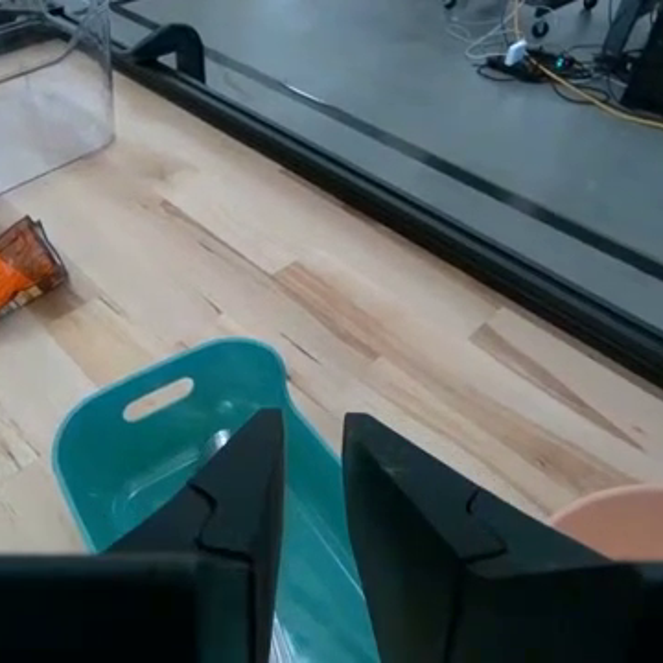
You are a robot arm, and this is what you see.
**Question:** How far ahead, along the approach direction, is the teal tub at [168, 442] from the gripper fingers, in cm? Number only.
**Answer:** 15.1

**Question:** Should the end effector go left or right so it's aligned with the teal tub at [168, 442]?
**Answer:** left

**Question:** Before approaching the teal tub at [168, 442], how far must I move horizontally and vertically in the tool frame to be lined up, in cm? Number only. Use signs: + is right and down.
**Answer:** (-5.4, 9.2)

